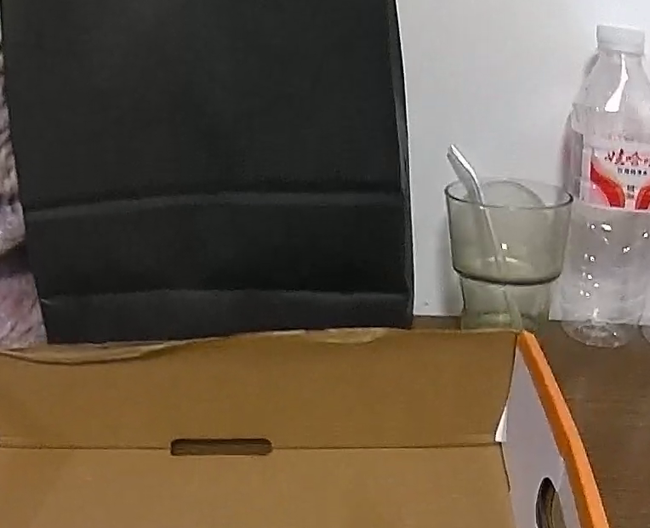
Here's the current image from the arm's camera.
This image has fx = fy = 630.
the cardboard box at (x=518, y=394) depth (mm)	292
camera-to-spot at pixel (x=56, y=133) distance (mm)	380
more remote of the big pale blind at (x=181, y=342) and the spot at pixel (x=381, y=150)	Not visible
